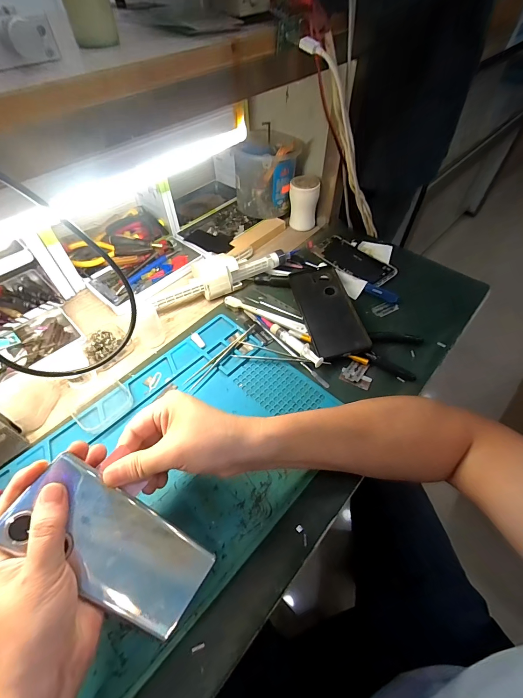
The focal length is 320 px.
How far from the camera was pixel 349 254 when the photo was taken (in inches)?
22.82

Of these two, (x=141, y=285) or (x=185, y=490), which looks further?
(x=141, y=285)

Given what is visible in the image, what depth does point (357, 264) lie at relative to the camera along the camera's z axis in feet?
1.846

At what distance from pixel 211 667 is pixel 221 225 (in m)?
0.619

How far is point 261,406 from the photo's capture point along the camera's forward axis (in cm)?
39.0

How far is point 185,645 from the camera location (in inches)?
10.25

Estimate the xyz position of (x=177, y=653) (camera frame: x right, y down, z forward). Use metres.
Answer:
(-0.068, 0.245, 0.257)

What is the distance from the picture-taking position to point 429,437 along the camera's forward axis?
0.299 metres

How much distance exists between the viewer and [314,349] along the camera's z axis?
0.425m

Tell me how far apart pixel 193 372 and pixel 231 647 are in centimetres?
27.2

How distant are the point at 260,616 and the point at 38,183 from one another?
1.300ft

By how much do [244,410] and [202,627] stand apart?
0.658ft

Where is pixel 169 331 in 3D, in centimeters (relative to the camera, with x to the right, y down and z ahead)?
(-13.5, -2.6, 47.1)

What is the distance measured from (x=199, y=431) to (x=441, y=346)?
347 mm

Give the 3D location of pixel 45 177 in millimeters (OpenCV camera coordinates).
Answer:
(-171, -135, 252)

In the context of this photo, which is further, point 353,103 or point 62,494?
point 353,103

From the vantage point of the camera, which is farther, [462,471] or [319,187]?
[319,187]

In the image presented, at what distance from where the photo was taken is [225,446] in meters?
0.262

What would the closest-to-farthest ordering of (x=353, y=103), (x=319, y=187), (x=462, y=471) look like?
(x=462, y=471) < (x=353, y=103) < (x=319, y=187)

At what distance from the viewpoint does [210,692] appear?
24.5 centimetres

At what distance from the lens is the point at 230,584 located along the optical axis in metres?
0.285

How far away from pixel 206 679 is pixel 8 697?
132mm

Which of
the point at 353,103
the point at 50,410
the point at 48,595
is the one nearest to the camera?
the point at 48,595
